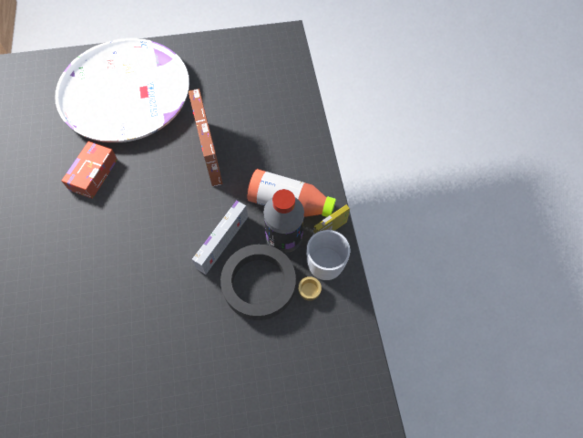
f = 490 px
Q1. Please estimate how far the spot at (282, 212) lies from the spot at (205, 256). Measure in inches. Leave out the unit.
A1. 5.3

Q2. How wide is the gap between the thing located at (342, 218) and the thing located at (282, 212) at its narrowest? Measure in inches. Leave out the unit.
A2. 0.6

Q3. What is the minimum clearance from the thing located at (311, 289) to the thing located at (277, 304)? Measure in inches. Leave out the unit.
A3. 0.2

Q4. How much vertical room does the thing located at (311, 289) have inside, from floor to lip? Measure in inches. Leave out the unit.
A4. 0.5

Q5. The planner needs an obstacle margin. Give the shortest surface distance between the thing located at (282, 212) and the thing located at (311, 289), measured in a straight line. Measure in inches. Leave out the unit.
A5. 2.0

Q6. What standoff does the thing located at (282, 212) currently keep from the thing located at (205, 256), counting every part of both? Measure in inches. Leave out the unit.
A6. 1.5

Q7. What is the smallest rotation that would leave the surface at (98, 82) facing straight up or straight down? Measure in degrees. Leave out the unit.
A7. 0

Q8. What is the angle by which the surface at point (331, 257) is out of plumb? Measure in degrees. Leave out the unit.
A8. 90

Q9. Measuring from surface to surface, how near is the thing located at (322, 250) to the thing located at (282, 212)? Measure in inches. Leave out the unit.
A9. 0.7

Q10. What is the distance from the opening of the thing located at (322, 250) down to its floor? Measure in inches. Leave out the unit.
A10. 2.0

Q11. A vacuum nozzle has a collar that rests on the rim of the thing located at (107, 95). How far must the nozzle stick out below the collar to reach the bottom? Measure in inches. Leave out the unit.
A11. 0.8

